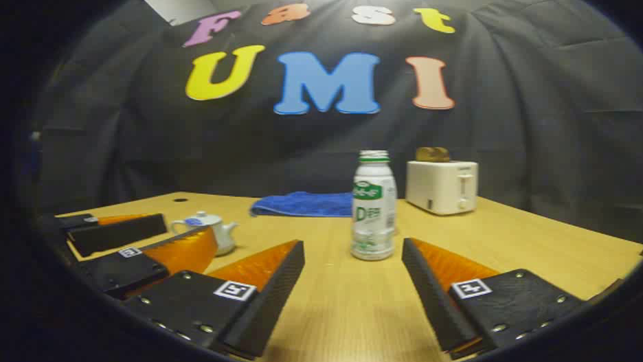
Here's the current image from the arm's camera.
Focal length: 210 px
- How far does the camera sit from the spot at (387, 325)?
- Around 13.9 centimetres
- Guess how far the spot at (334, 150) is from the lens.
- Around 70.6 centimetres
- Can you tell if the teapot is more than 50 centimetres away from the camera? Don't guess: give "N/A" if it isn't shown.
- Nope
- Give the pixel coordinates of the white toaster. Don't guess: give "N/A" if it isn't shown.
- (442, 185)
